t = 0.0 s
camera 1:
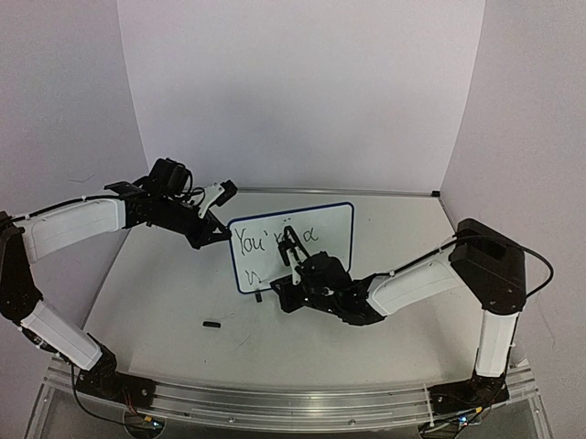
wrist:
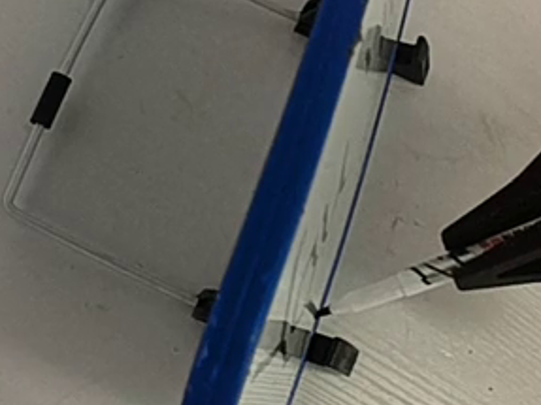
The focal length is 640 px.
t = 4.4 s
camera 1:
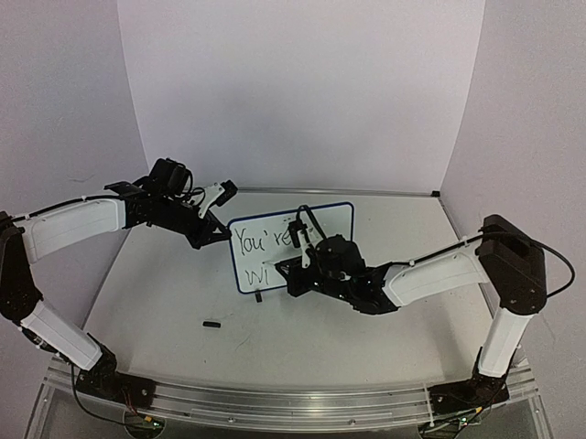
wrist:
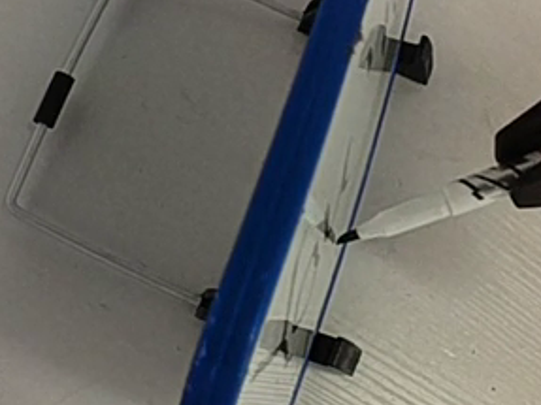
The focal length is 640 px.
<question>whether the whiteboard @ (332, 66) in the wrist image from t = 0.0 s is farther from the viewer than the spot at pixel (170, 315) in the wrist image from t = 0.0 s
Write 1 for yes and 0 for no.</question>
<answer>0</answer>
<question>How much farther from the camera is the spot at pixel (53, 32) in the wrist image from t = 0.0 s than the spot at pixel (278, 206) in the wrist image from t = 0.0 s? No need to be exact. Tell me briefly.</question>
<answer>Something like 24 centimeters.</answer>
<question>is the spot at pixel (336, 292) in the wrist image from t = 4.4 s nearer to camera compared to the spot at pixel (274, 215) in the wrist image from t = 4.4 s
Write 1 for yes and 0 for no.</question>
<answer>0</answer>
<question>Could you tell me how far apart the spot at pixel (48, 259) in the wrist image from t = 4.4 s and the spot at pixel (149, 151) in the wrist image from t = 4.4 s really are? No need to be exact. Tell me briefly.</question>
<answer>7 centimeters or so.</answer>
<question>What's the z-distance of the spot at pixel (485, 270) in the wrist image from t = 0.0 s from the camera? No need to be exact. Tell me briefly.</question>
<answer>It's roughly 22 centimeters from the lens.</answer>
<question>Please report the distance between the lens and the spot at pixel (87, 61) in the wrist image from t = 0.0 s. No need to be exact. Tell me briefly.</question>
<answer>Close to 31 centimeters.</answer>
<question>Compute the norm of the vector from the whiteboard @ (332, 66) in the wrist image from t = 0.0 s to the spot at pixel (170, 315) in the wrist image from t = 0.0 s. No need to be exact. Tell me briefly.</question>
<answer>Looks like 22 centimeters.</answer>
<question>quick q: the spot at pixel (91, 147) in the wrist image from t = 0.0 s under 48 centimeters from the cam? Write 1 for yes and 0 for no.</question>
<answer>1</answer>
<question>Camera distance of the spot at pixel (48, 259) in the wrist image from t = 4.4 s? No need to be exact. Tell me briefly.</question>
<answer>Estimated at 28 centimeters.</answer>
